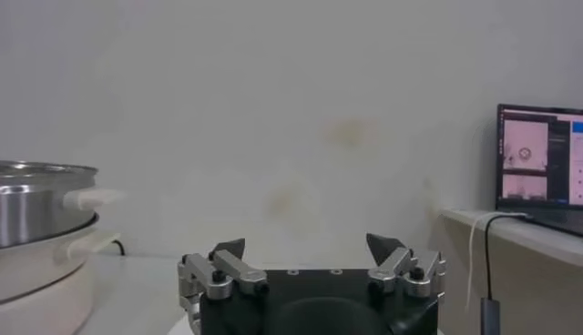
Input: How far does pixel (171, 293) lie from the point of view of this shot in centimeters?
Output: 54.4
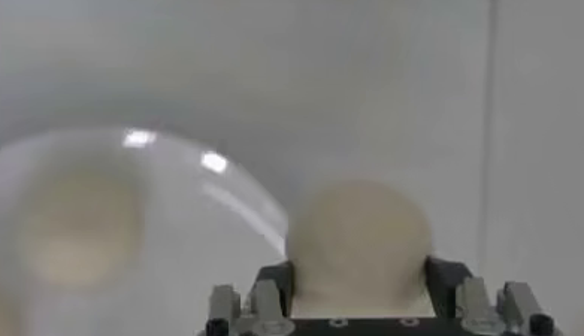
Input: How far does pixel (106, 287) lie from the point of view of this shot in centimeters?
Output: 38.5
